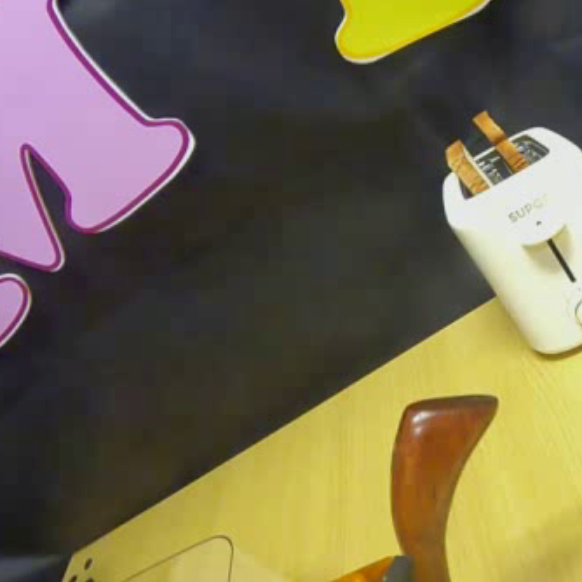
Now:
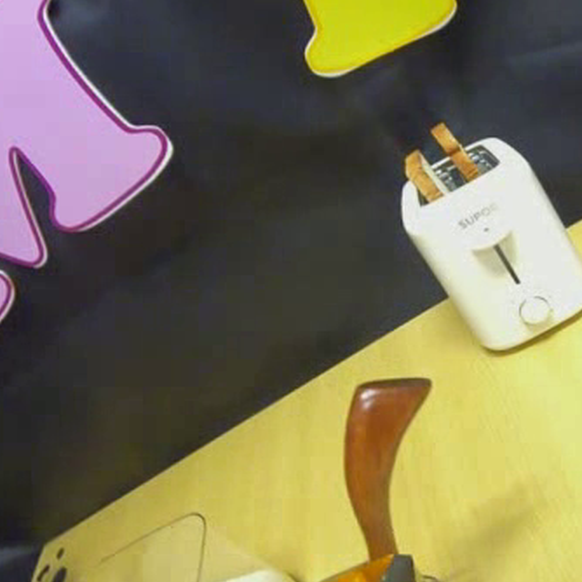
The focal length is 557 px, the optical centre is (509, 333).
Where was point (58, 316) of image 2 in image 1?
[78, 322]
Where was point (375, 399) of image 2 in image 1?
[429, 423]
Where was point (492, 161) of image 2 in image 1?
[540, 150]
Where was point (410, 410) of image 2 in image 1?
[472, 435]
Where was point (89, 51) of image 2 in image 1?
[103, 42]
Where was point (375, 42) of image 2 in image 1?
[410, 26]
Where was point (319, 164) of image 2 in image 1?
[353, 157]
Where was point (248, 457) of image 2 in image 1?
[282, 469]
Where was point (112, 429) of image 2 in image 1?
[138, 439]
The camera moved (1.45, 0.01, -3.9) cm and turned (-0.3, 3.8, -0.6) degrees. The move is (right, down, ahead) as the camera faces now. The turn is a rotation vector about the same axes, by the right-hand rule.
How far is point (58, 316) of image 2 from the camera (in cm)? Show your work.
Same point in image 1: (78, 322)
Lens distortion: too large to triangulate
Depth by eye: about 47.3 cm
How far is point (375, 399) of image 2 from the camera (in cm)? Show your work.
Same point in image 1: (429, 423)
Lens distortion: too large to triangulate
Depth by eye: about 20.9 cm
